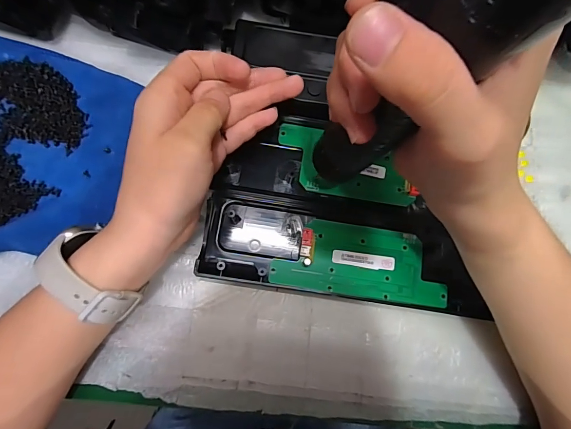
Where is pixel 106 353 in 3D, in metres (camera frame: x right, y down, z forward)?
(-0.134, 0.105, 0.267)

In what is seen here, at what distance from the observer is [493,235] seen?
0.525 feet

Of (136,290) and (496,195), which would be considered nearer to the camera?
(496,195)

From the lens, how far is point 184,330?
0.27 metres

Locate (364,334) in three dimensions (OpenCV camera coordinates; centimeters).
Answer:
(6.2, 9.4, 28.0)

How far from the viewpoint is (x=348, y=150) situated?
0.23 m

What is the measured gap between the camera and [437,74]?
0.323ft

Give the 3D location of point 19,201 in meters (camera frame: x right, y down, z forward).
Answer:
(-0.206, -0.010, 0.275)

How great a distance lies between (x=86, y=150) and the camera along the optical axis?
0.938ft

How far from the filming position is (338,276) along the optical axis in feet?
0.90

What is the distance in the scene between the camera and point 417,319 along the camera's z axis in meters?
0.28

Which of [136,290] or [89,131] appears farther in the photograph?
[89,131]

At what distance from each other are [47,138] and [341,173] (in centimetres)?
23.7

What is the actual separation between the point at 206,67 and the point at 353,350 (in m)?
0.23

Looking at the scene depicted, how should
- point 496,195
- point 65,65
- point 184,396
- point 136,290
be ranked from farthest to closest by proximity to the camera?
point 65,65 > point 184,396 > point 136,290 > point 496,195

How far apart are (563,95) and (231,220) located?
323 mm

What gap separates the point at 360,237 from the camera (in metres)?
0.28

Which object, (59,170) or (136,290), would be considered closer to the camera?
(136,290)

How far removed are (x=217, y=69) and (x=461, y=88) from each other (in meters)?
0.16

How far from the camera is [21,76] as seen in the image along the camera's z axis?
28.4 cm

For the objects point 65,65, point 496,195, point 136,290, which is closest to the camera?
point 496,195

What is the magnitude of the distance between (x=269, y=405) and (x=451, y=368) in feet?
0.47

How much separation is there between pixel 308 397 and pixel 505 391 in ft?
0.52
